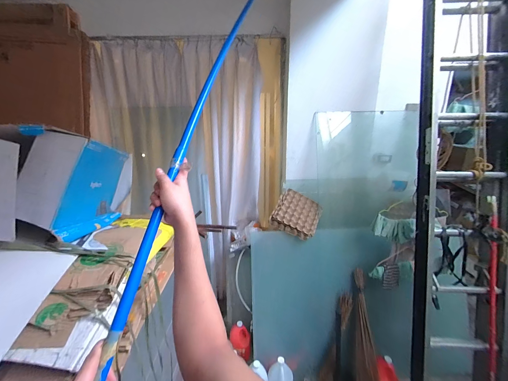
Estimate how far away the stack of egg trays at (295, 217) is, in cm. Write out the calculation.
Endpoints: (275, 206), (318, 223)
Real span ~ 32.9 cm
Span in the image = sqrt((318 - 275)**2 + (223 - 206)**2) = 46 px
Focal length ~ 220 px
Depth = focal length * real span / span in the image = 220 * 32.9 / 46 = 157.3 cm
